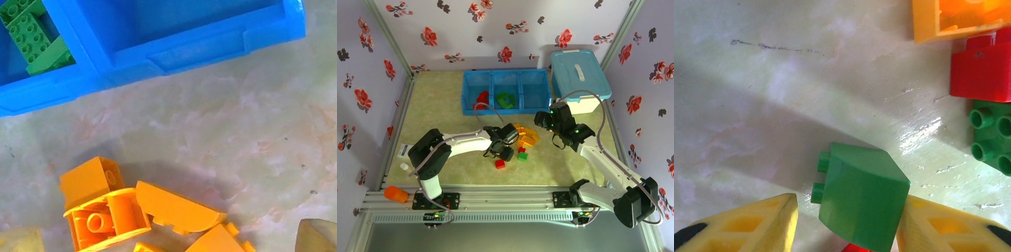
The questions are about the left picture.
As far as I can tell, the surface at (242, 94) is 29 centimetres from the camera.
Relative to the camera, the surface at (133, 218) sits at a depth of 26 centimetres.
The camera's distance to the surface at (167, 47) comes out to 26 centimetres.
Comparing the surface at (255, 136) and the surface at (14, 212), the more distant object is the surface at (14, 212).
